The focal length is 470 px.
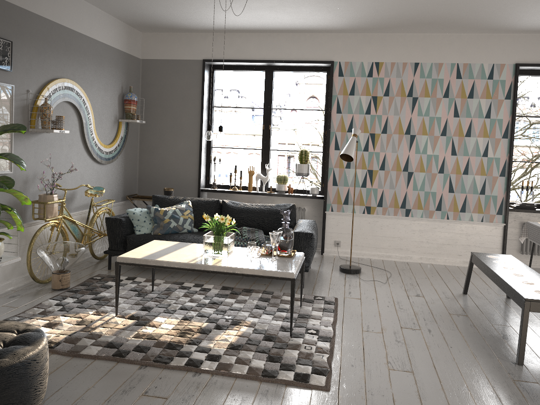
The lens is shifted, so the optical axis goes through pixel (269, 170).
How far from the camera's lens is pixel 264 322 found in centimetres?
376

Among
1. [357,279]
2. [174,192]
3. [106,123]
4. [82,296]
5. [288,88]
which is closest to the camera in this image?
[82,296]

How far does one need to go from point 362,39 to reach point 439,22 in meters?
1.03

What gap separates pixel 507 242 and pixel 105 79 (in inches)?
223

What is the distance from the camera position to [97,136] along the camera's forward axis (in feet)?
18.5

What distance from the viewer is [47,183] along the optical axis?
459 centimetres

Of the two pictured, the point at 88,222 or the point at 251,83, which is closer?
the point at 88,222

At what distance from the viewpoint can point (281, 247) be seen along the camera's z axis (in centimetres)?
403

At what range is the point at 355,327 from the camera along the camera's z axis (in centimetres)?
381

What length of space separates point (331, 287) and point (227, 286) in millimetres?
1088

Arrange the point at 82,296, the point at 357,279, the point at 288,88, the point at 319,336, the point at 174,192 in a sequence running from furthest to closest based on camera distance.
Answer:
1. the point at 288,88
2. the point at 174,192
3. the point at 357,279
4. the point at 82,296
5. the point at 319,336

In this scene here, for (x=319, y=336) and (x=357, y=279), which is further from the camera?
(x=357, y=279)

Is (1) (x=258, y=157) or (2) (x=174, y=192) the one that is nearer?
(2) (x=174, y=192)

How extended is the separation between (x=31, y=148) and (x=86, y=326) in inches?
77.5

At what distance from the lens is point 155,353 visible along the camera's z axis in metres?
3.13

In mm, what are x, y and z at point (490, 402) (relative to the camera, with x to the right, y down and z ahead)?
(1297, 1363, 2748)

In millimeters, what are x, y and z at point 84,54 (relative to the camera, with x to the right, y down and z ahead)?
(-2126, -1337, 5350)

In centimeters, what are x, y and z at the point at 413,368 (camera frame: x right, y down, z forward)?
(97, 133, 314)

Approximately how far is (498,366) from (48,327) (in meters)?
3.26

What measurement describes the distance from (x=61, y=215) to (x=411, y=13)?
14.2 feet

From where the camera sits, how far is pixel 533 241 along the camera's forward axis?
4.64 metres

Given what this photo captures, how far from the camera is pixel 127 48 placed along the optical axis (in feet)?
20.8

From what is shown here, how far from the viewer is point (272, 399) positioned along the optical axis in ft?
8.76
